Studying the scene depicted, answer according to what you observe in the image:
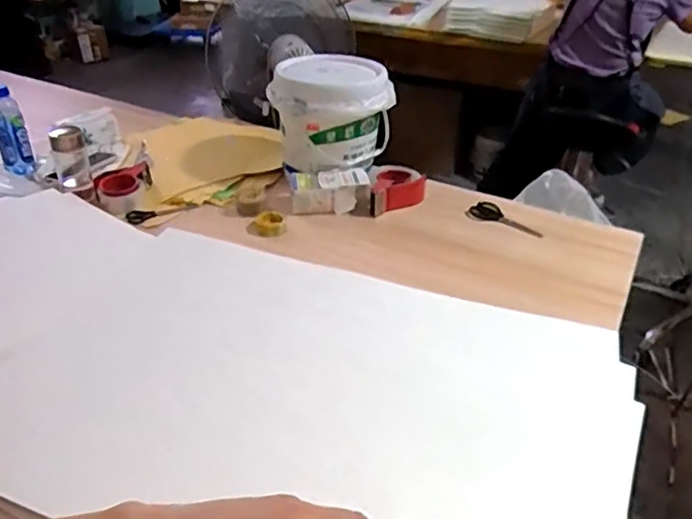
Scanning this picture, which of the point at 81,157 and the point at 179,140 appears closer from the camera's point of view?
the point at 81,157

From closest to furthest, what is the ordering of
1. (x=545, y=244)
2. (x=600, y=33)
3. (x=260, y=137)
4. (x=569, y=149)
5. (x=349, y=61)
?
1. (x=545, y=244)
2. (x=349, y=61)
3. (x=260, y=137)
4. (x=600, y=33)
5. (x=569, y=149)

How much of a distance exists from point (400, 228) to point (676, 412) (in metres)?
1.27

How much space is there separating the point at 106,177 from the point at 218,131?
1.463 ft

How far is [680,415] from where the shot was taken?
1.91m

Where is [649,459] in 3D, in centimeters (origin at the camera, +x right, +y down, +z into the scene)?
(87.8, 58.3, 174.6)

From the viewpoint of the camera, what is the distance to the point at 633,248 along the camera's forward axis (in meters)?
1.21

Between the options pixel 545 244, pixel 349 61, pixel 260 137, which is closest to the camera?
pixel 545 244

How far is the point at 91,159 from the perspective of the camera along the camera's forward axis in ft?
4.57

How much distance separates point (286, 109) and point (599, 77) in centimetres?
132.7

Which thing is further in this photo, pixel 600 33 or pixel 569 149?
pixel 569 149

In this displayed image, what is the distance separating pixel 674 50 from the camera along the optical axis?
2.33m

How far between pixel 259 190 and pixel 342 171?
19.8cm

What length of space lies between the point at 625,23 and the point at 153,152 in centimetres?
158.1

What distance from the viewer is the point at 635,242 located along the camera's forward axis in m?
1.23

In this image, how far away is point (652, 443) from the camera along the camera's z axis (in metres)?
1.80

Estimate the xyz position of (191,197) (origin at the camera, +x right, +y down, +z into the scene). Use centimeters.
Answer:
(-35.2, -14.1, 130.1)

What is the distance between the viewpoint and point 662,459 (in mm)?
1769

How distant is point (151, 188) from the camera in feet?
4.30

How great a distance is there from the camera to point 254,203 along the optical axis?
1259 mm

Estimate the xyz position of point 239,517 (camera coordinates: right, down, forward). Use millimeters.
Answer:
(-60, 144, 319)

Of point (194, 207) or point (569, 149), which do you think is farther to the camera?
point (569, 149)

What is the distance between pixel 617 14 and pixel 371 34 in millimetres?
1104
